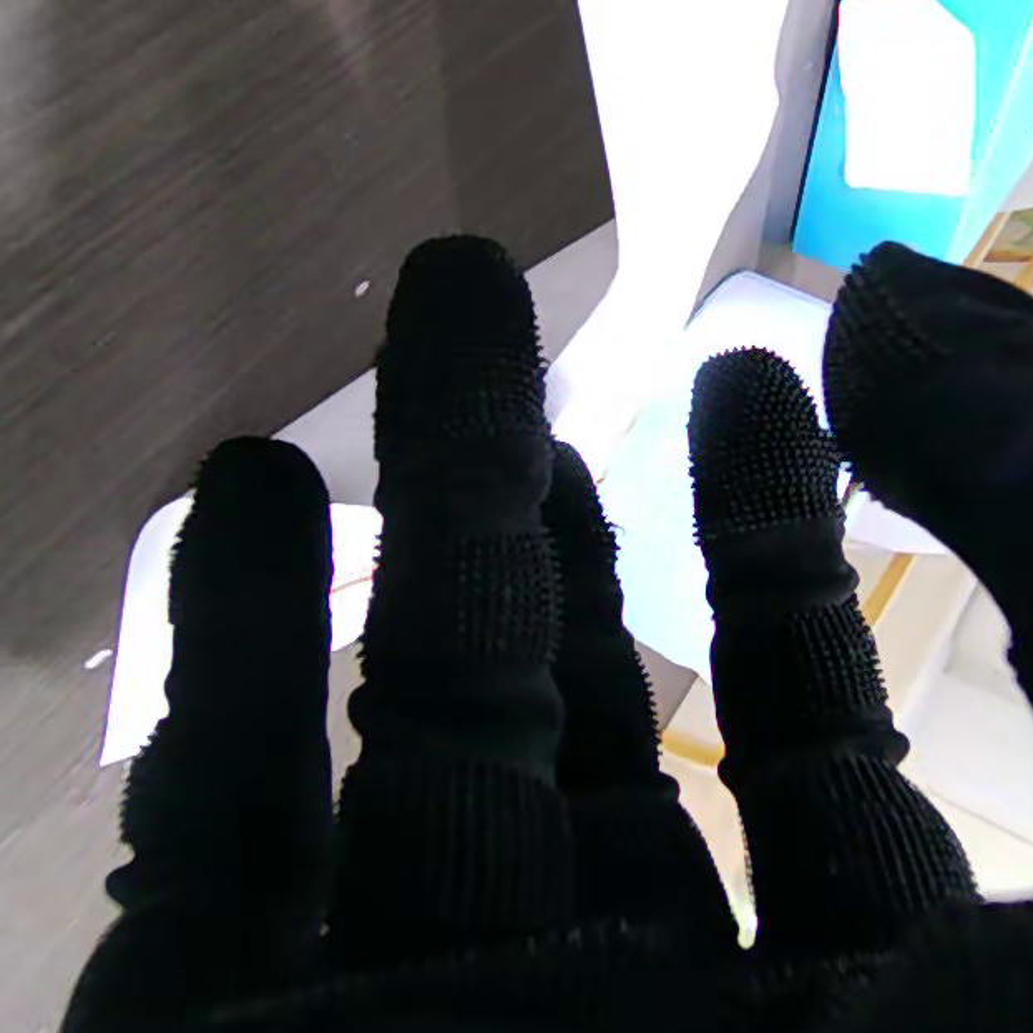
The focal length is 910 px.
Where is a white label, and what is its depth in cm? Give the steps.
Position in the image: (905, 95)
Edges: (839, 94), (975, 94)
Span in the image = 975 - 839 = 136 px
Actual span ≈ 4.1 cm
Depth = focal length * actual span / span in the image = 910 * 4.1 / 136 = 27.4 cm
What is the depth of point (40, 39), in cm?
9.2
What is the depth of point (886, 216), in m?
0.313
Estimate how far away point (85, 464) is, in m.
0.118
